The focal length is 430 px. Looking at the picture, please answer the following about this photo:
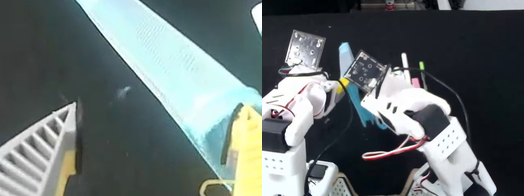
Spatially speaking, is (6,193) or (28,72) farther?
(28,72)

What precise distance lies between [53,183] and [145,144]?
21.2cm

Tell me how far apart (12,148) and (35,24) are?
0.271 m

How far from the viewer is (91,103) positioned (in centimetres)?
33.0

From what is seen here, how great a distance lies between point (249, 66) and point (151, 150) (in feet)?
0.314

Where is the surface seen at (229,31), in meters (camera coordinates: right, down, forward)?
(0.077, -0.052, 0.337)

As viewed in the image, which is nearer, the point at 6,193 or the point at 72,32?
the point at 6,193

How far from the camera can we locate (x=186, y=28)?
1.130 feet

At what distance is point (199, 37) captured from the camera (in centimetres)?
34.0

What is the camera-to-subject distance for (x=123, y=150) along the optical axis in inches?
12.39

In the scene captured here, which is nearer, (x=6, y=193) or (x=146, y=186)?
(x=6, y=193)

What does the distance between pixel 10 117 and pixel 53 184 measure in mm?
240

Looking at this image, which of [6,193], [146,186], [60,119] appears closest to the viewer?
[6,193]

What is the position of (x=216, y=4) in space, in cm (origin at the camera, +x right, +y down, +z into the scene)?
(7.0, -7.6, 34.8)

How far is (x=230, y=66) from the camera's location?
32.7 cm

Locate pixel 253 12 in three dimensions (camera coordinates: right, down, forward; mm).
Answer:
(94, -65, 328)

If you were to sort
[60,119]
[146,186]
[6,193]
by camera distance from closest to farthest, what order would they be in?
[6,193] → [60,119] → [146,186]

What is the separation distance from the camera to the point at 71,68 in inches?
13.55

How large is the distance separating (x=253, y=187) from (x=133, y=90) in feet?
0.749

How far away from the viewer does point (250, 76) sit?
0.322 meters

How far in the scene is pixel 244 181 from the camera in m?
0.107

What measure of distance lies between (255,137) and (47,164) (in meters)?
0.058

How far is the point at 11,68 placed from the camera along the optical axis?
1.152ft
